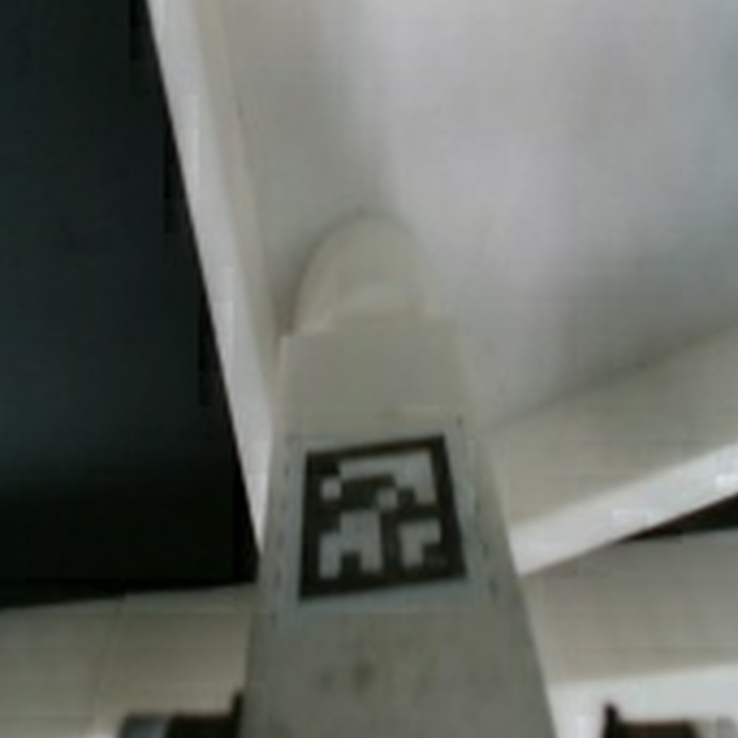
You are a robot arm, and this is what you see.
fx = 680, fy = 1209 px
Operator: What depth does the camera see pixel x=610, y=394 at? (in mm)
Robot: 157 millimeters.
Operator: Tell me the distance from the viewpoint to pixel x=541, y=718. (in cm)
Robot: 6.3 centimeters.
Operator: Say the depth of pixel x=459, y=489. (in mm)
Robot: 83 millimeters.
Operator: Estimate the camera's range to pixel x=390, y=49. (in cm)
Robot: 13.7 centimeters.
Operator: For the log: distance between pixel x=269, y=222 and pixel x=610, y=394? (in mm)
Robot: 81 millimeters.
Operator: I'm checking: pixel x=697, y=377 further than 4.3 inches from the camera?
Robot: Yes.
